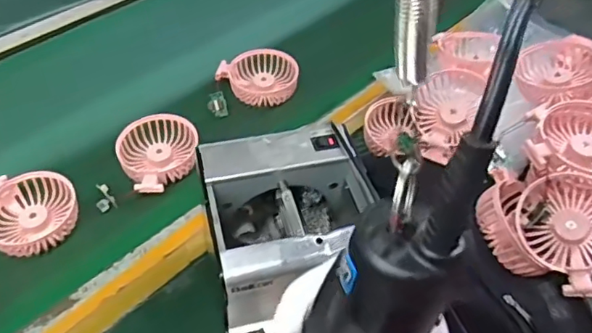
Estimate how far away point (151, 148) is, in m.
0.60
